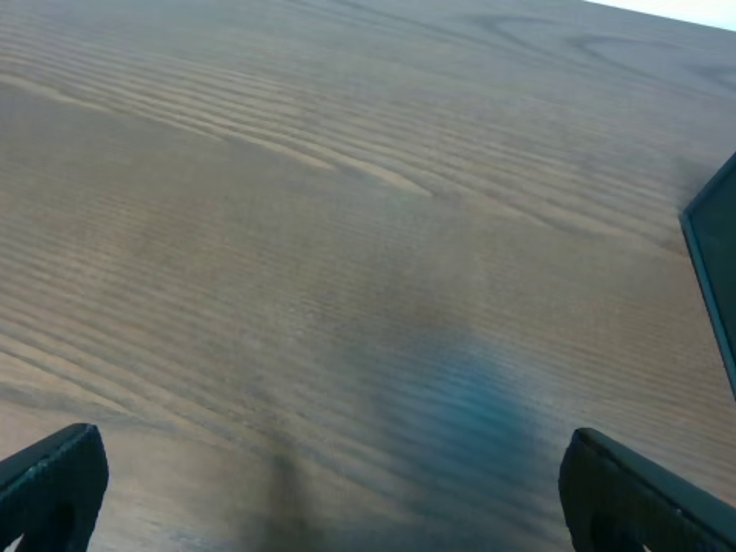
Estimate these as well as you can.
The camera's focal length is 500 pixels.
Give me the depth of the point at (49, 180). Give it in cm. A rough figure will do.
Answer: The point at (49, 180) sits about 28 centimeters away.
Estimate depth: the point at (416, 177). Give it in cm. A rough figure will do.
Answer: Its depth is about 32 centimeters.
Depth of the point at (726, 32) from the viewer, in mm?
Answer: Approximately 513 millimeters.
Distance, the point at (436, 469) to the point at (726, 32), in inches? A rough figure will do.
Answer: I get 22 inches.
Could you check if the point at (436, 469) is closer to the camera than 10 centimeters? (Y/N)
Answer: N
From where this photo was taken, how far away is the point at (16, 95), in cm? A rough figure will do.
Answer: 32 centimeters from the camera.
